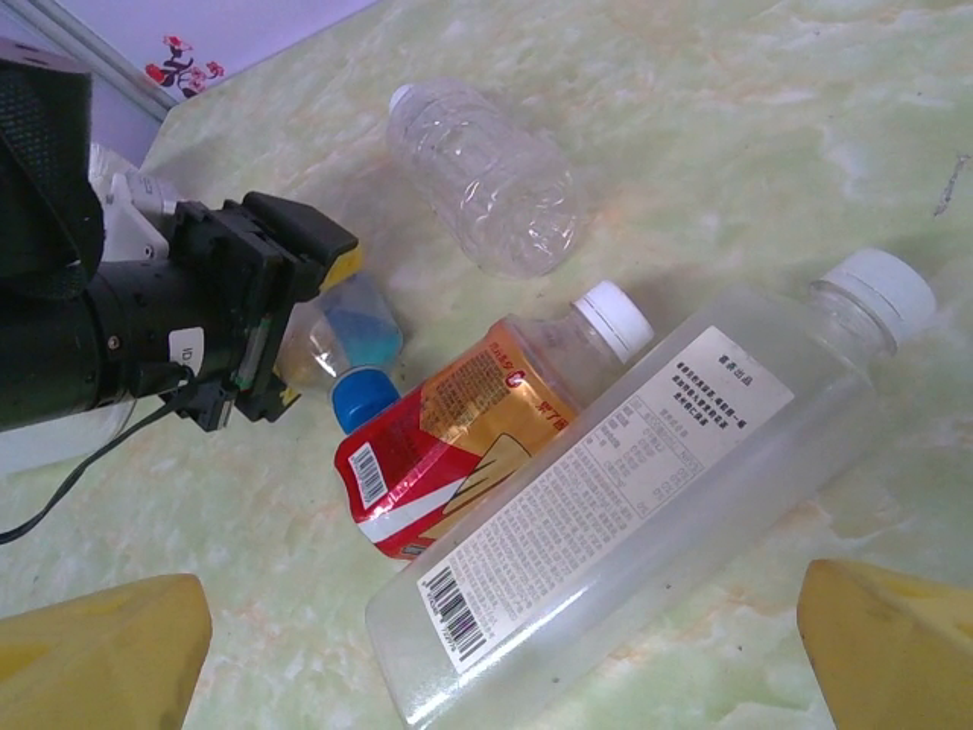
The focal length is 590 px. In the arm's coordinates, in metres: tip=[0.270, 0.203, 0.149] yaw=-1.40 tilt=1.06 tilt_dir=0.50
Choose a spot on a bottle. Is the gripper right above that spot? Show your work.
Bottle: pixel (748, 406)
Spot straight below the gripper: (715, 654)
Offset right in the image ≈ 0.035 m
Offset up in the image ≈ 0.056 m
Image right, in the arm's axes = (cos(yaw), sin(yaw)) = (cos(-1.40), sin(-1.40)) = (0.170, -0.985)
Image up, in the arm's axes = (-sin(yaw), cos(yaw)) = (0.985, 0.170)
Move = offset right · image right + offset up · image up = 0.035 · (0.170, -0.985) + 0.056 · (0.985, 0.170) = (0.061, -0.025) m
Goal = tip + move = (0.270, 0.203) + (0.061, -0.025) = (0.331, 0.178) m
Distance to move = √(0.061² + (-0.025)²) = 0.066 m
Lined up (within 0.02 m)? 0.066 ≥ 0.02, so no
